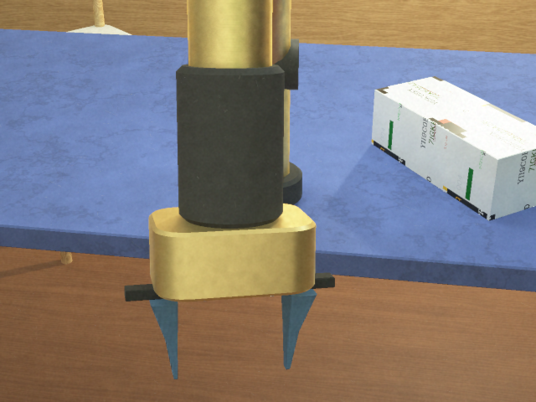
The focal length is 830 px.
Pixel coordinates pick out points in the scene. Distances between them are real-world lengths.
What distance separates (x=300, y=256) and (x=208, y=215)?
2.03 inches

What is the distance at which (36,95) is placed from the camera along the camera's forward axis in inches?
50.57

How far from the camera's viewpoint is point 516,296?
2.03 meters

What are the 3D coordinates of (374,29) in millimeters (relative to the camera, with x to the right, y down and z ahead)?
(443, -711, 3456)

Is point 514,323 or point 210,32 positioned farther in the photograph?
point 514,323

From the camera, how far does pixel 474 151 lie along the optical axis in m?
0.94

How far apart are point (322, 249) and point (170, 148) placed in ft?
1.03

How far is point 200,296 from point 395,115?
688 millimetres

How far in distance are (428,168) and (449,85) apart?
13.9cm

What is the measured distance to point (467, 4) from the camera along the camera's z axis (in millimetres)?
3377

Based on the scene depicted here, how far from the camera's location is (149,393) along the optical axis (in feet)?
5.69

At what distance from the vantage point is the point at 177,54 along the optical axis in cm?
144.2

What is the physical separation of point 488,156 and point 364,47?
599 mm

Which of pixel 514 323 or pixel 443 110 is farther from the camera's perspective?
pixel 514 323

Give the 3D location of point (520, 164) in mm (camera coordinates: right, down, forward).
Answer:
(282, -41, 930)

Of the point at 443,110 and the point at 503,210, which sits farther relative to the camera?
the point at 443,110

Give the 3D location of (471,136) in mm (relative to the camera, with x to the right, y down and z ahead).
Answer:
(234, -74, 958)

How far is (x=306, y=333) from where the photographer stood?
1.90 meters

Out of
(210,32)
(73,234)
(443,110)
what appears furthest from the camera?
(443,110)

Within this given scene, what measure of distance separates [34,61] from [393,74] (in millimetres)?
604

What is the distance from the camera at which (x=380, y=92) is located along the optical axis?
1078mm

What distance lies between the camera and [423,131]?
101.6cm

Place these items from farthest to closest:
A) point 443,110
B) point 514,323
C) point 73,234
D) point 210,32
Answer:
point 514,323, point 443,110, point 73,234, point 210,32
